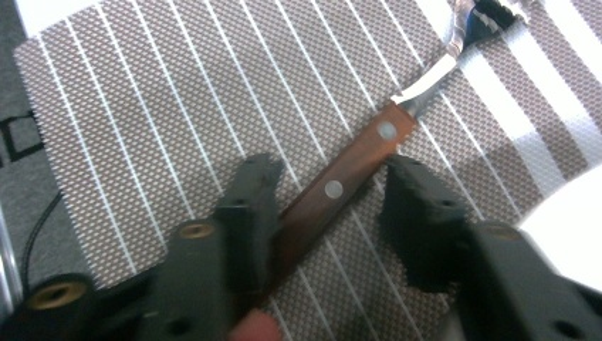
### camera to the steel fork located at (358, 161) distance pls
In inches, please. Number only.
3.6

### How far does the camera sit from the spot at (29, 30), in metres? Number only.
0.119

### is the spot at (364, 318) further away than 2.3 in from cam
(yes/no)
yes

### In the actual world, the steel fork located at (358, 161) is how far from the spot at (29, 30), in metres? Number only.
0.136

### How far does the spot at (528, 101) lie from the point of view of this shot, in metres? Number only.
0.116

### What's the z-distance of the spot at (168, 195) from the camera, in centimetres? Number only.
10.9

